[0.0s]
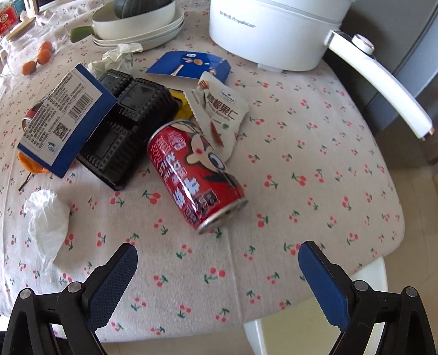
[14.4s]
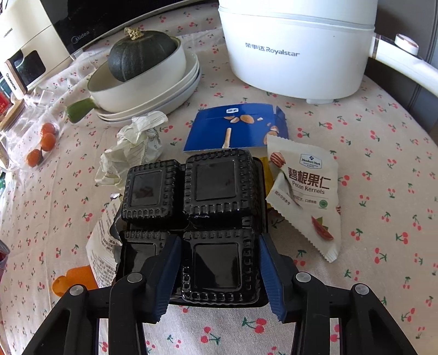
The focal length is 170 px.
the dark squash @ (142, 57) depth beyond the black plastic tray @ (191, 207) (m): 0.084
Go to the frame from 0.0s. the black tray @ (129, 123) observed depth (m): 0.158
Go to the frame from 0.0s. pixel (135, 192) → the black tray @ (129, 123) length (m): 0.065
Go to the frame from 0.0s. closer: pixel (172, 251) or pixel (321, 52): pixel (172, 251)
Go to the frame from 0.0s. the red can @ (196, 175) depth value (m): 0.133
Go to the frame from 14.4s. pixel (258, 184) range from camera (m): 0.126
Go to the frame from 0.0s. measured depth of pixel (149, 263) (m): 0.150
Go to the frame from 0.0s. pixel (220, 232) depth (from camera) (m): 0.168
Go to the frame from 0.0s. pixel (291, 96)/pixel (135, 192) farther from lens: pixel (291, 96)
